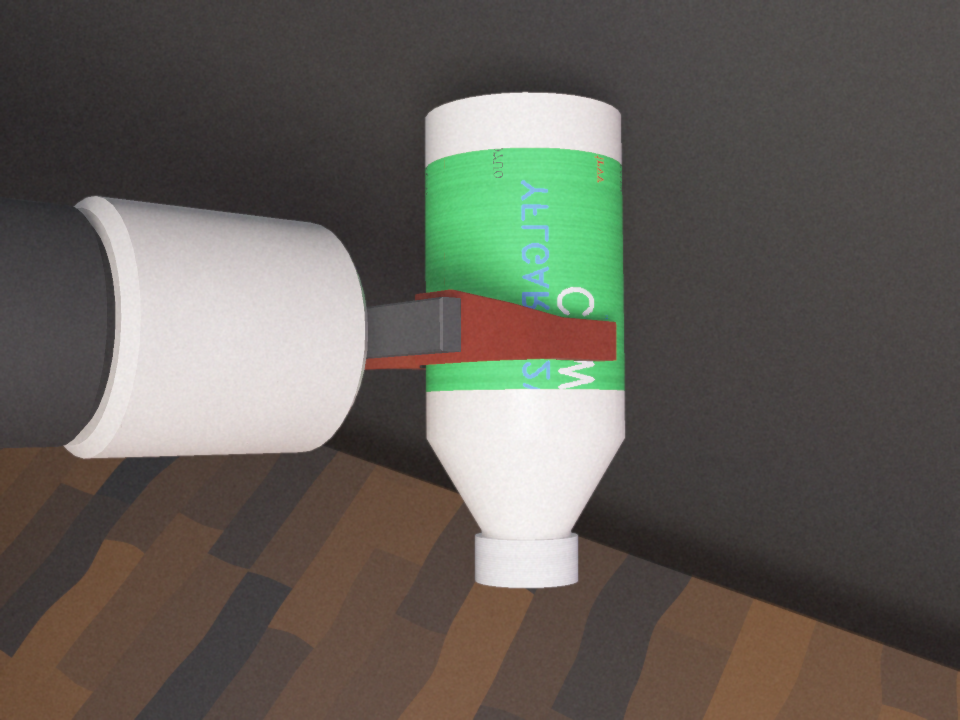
**Question:** Between the bottle at (548, 253) and pixel (838, 527), which is at greater depth?
**Answer:** Pixel (838, 527).

**Question:** Is pixel (616, 347) farther from the camera than pixel (781, 590)?
**Answer:** No.

**Question:** How much distance separates the camera from pixel (273, 515)?
**Answer:** Roughly 0.567 m.

